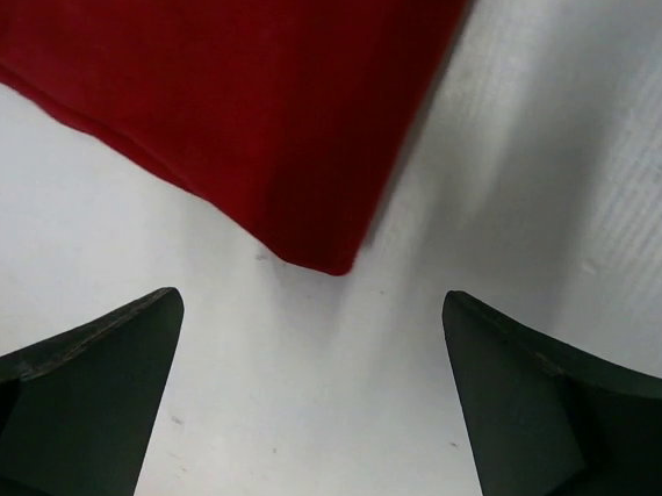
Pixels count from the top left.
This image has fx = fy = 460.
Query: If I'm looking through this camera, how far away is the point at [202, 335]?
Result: roughly 219 millimetres
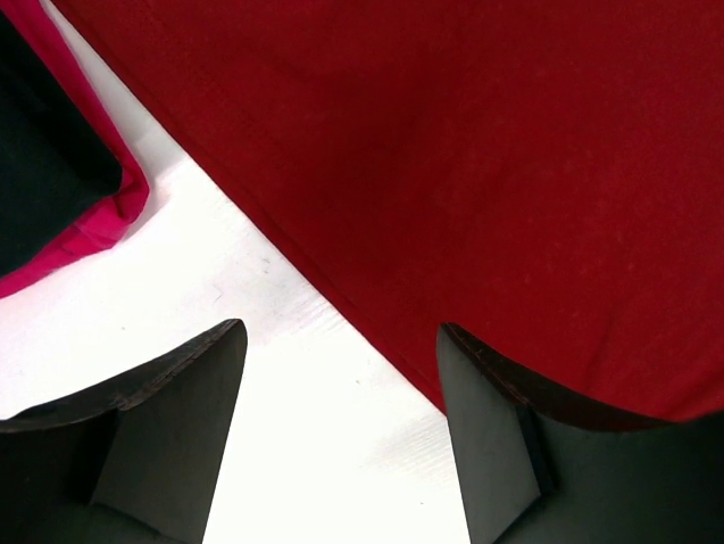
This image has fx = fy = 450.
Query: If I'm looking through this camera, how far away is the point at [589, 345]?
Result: roughly 233 millimetres
